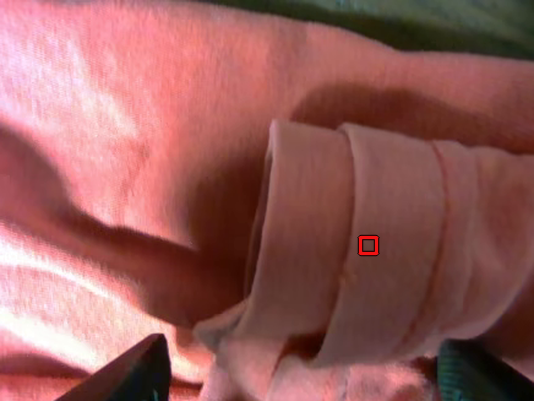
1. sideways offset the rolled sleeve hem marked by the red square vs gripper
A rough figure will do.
1cm right
